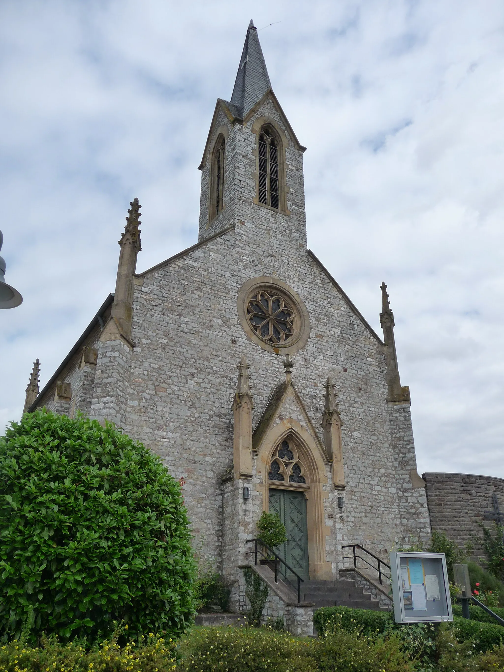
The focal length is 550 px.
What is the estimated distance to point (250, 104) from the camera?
893 inches

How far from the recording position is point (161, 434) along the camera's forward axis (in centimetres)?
1432

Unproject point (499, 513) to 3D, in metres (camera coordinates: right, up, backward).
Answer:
(8.17, -5.88, -18.23)

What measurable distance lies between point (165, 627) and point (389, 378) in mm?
14303

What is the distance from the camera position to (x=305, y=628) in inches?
426

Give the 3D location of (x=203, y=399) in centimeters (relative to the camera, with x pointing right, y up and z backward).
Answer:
(-134, -176, -1541)

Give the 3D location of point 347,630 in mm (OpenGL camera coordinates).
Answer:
(1575, -4840, -9070)

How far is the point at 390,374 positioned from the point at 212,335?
7117 mm

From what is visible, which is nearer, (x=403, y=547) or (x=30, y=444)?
(x=30, y=444)

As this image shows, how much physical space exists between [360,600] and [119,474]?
9135mm

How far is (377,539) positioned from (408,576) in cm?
898

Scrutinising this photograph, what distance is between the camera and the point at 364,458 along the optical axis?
58.0ft

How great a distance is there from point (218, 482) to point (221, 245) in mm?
7610

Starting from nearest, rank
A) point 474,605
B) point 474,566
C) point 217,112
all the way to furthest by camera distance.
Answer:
point 474,605 → point 474,566 → point 217,112

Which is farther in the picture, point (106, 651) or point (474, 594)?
point (474, 594)

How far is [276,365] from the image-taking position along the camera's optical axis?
17.3m

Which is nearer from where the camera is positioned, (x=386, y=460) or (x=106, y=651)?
(x=106, y=651)

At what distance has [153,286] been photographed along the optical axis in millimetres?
15836

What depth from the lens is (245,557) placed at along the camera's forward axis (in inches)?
524

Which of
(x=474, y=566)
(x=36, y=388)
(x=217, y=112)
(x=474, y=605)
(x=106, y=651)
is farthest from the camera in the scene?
(x=36, y=388)

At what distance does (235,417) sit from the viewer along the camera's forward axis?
49.5ft

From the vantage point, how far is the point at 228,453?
1516 cm

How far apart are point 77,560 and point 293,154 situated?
19.4 metres
